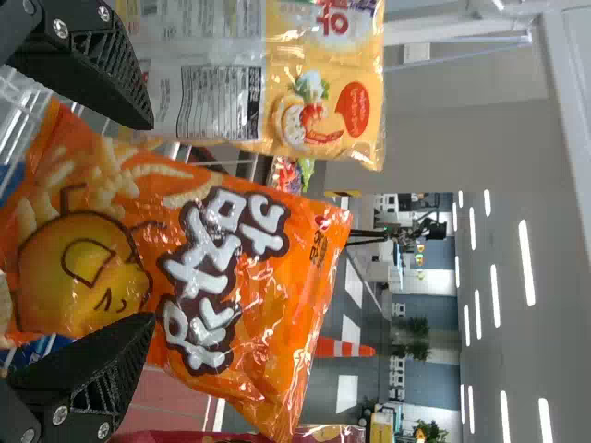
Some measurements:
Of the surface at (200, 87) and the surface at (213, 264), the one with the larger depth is the surface at (200, 87).
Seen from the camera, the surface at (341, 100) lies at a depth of 11.6 in.
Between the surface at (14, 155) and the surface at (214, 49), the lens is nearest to the surface at (14, 155).
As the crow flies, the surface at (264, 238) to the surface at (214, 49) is 5.9 in.
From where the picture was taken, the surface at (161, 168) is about 9.2 in away.
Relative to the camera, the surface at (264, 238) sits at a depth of 9.2 in.
